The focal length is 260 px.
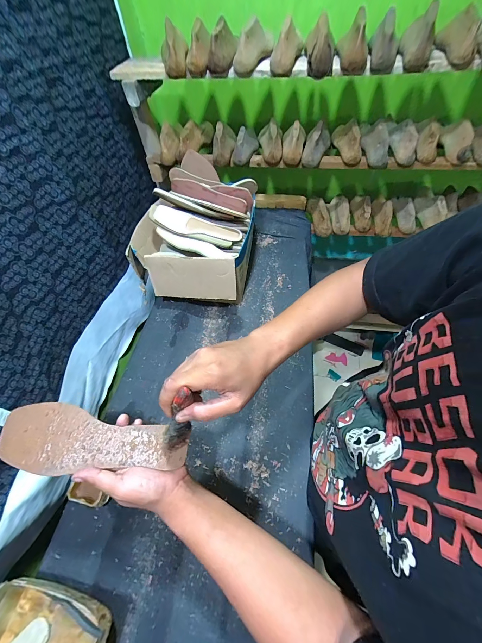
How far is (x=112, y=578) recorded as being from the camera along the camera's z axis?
0.45 meters

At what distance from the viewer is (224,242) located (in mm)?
759

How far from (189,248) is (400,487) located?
67.2 cm

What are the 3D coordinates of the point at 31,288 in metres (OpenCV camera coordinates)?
(-0.481, -0.076, 0.599)

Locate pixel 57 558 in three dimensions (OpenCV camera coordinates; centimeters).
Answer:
(-31.4, 40.5, 44.6)

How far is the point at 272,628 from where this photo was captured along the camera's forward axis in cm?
27.2

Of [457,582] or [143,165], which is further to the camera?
[143,165]

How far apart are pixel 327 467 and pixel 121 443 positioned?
282mm

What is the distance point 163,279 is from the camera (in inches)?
26.58

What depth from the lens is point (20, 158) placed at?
1.763ft

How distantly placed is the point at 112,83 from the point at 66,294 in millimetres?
634

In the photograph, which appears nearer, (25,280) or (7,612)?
(7,612)

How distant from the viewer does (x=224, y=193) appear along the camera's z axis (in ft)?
2.47

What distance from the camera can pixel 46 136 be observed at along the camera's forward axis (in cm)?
58.6

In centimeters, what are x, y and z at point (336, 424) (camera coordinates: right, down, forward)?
(13.1, 14.1, 35.7)

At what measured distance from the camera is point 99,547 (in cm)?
45.9

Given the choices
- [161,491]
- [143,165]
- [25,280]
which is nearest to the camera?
[161,491]

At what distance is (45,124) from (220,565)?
2.873ft

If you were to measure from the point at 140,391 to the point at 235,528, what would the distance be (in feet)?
1.26

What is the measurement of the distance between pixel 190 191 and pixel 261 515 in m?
0.82

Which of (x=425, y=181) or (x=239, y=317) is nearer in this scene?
(x=239, y=317)

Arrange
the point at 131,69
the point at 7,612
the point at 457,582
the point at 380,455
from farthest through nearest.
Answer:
the point at 131,69 > the point at 7,612 > the point at 380,455 > the point at 457,582

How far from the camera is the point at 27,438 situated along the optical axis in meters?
0.35
